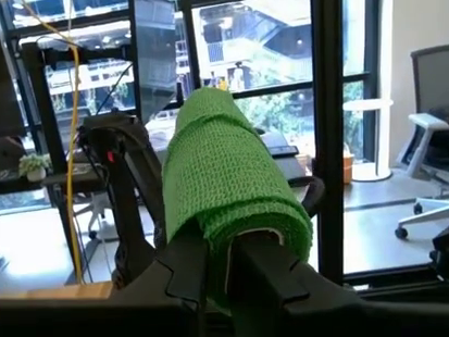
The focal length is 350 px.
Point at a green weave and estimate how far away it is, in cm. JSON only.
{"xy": [226, 189], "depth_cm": 9.8}
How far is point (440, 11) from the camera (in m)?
2.736
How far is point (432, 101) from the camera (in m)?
1.985
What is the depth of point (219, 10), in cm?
311.5
